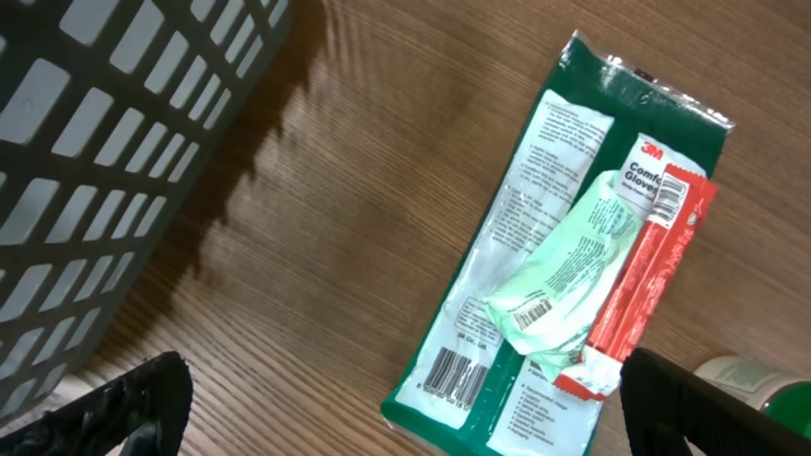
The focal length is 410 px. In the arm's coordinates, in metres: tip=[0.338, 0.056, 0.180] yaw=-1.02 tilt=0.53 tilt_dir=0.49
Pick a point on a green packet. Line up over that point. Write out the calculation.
Green packet: pixel (474, 400)
Spot straight below the gripper: (395, 298)
Gap right in the picture ≈ 0.052 m
Gap up in the picture ≈ -0.065 m
Picture right, in the arm's axes = (cos(yaw), sin(yaw)) = (cos(-1.02), sin(-1.02)) = (0.523, -0.852)
Picture up, in the arm's axes = (-sin(yaw), cos(yaw)) = (0.852, 0.523)
Move = gap right · picture right + gap up · picture up = 0.052 · (0.523, -0.852) + (-0.065) · (0.852, 0.523) = (-0.028, -0.078) m
Target = tip + move = (0.338, 0.056) + (-0.028, -0.078) = (0.310, -0.022) m
Distance to move = √((-0.028)² + (-0.078)²) = 0.083 m
Lined up already (within 0.02 m)? 0.083 ≥ 0.02, so no
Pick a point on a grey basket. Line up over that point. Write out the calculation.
Grey basket: pixel (131, 74)
Spot straight below the gripper: (395, 298)
Gap right in the picture ≈ -0.112 m
Gap up in the picture ≈ 0.102 m
Picture right, in the arm's axes = (cos(yaw), sin(yaw)) = (cos(-1.02), sin(-1.02)) = (0.523, -0.852)
Picture up, in the arm's axes = (-sin(yaw), cos(yaw)) = (0.852, 0.523)
Move = gap right · picture right + gap up · picture up = -0.112 · (0.523, -0.852) + 0.102 · (0.852, 0.523) = (0.028, 0.149) m
Target = tip + move = (0.338, 0.056) + (0.028, 0.149) = (0.366, 0.205) m
Distance to move = √(0.028² + 0.149²) = 0.152 m
Lined up already (within 0.02 m)? 0.152 ≥ 0.02, so no
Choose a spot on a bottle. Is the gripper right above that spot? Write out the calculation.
Bottle: pixel (776, 392)
Spot straight below the gripper: (395, 298)
Gap right in the picture ≈ 0.218 m
Gap up in the picture ≈ -0.047 m
Picture right, in the arm's axes = (cos(yaw), sin(yaw)) = (cos(-1.02), sin(-1.02)) = (0.523, -0.852)
Picture up, in the arm's axes = (-sin(yaw), cos(yaw)) = (0.852, 0.523)
Move = gap right · picture right + gap up · picture up = 0.218 · (0.523, -0.852) + (-0.047) · (0.852, 0.523) = (0.074, -0.210) m
Target = tip + move = (0.338, 0.056) + (0.074, -0.210) = (0.412, -0.154) m
Distance to move = √(0.074² + (-0.210)²) = 0.223 m
Lined up (within 0.02 m)? 0.223 ≥ 0.02, so no
